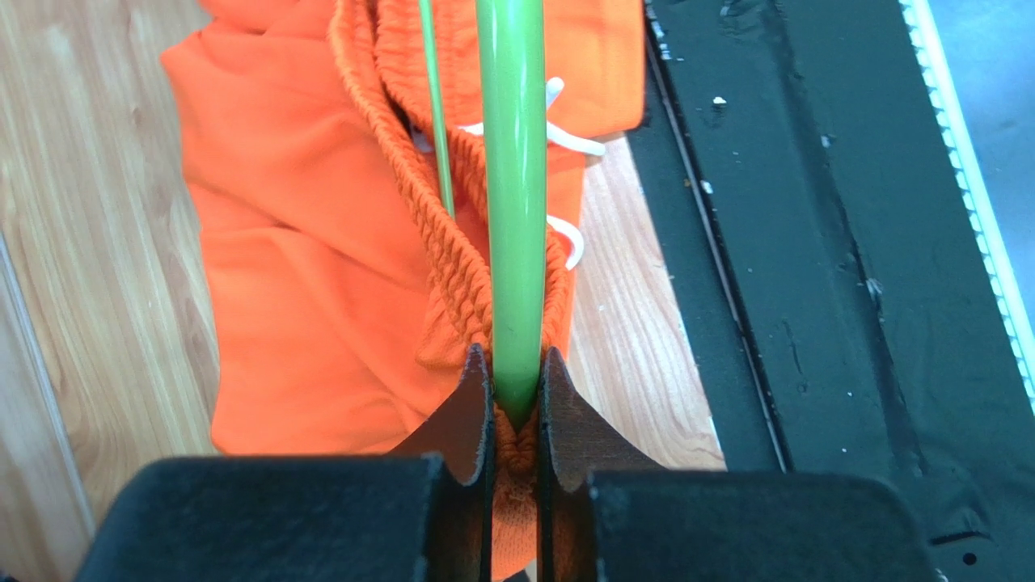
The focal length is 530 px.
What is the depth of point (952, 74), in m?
0.258
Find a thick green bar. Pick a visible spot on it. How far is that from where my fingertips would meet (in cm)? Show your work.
Where the fingertips would meet: pixel (522, 363), depth ≈ 14.9 cm
Thick green bar: pixel (512, 49), depth ≈ 8.5 cm
Ahead = object depth - fingertip depth = 8.5 - 14.9 = -6.4 cm
Right of the fingertips ≈ -0.1 cm
Down from the fingertips ≈ -5.9 cm
Distance = sqrt(ahead^2 + right^2 + down^2) = sqrt((-6.4)^2 + (-0.1)^2 + (-5.9)^2) = 8.7 cm
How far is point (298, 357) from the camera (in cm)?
28.1
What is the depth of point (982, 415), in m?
0.258
